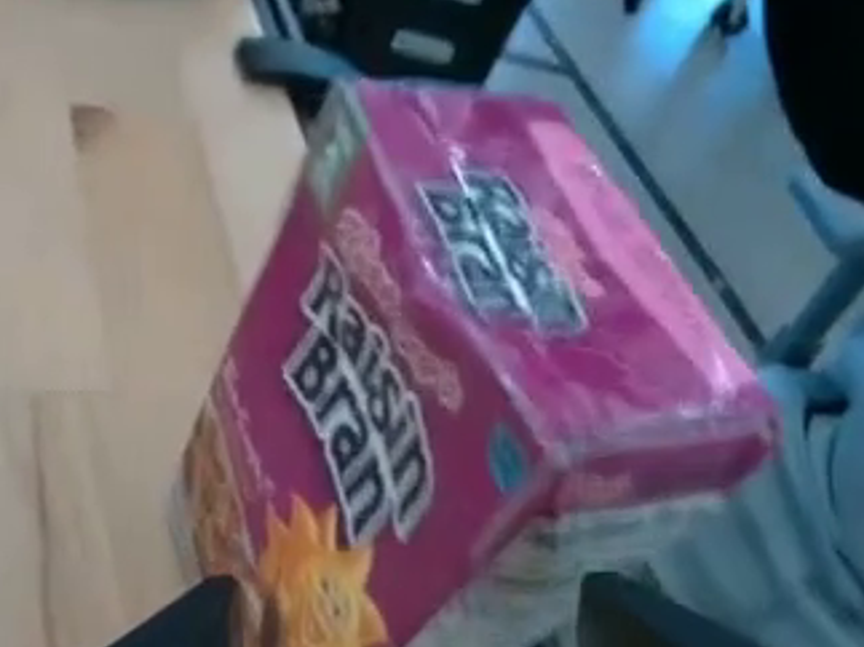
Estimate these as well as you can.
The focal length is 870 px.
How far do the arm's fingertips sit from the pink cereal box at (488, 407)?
Around 2.7 centimeters to the pink cereal box at (488, 407).
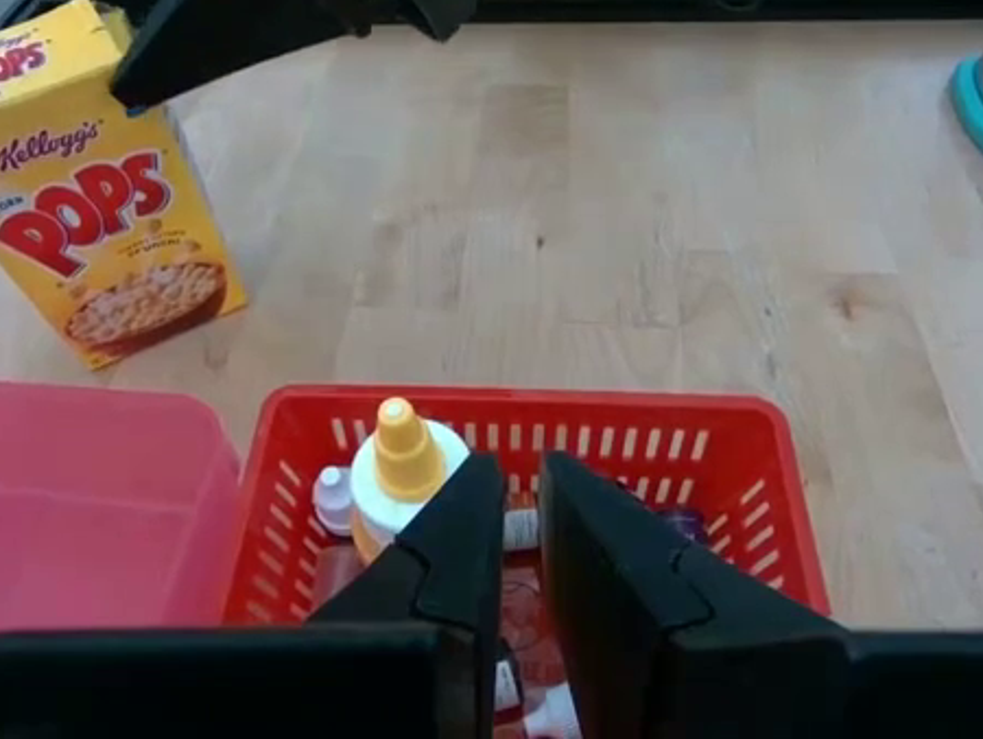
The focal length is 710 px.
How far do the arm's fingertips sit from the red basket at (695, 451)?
Around 12.7 centimeters to the red basket at (695, 451).
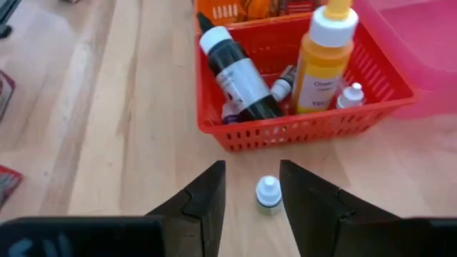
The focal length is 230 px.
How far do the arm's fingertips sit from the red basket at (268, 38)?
Around 15.6 centimeters to the red basket at (268, 38).
